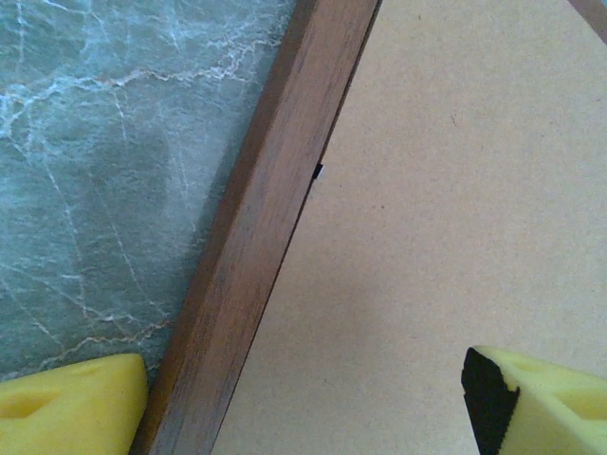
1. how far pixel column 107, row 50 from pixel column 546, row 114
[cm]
That's roughly 17.8 centimetres.
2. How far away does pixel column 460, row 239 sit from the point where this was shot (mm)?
It's roughly 152 millimetres from the lens.
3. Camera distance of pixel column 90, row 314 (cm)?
8.7 centimetres, roughly.
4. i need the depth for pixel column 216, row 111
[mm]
94 millimetres, roughly.
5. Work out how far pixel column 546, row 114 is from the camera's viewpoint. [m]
I'd say 0.168 metres.
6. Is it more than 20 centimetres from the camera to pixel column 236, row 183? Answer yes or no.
No
